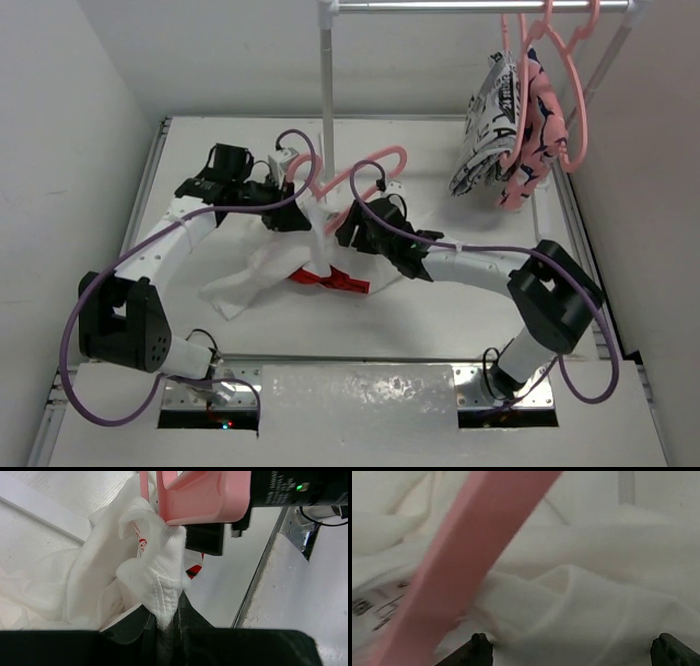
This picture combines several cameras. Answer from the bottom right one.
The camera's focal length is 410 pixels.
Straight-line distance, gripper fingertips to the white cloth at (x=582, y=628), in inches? The white cloth at (x=582, y=628) is 0.3 inches away.
